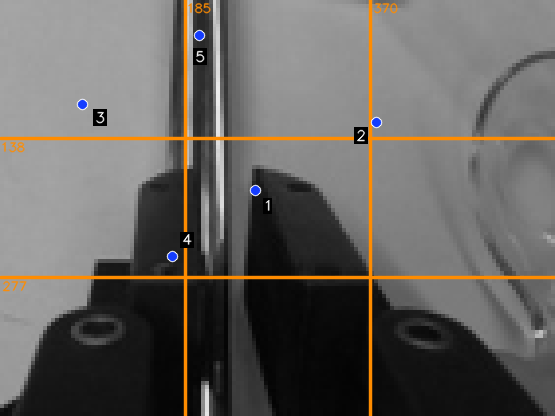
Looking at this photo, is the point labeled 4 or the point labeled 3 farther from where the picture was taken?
The point labeled 3.
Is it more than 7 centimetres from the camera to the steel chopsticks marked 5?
Yes.
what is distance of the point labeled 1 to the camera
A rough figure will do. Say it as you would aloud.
Ten centimetres.
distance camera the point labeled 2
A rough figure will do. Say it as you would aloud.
Thirteen centimetres.
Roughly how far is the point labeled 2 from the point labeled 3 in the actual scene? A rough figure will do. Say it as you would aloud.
Six centimetres.
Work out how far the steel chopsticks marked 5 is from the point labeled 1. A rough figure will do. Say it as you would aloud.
Five centimetres.
